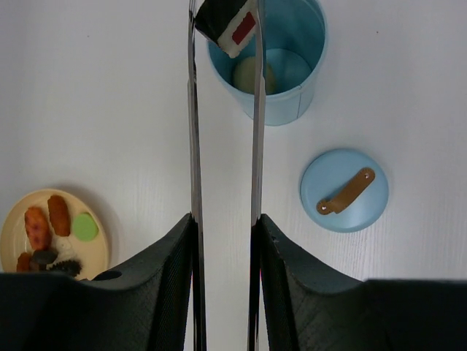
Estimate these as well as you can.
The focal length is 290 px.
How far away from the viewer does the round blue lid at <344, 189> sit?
Depth: 35.0 cm.
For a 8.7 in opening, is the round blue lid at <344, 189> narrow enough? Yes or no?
yes
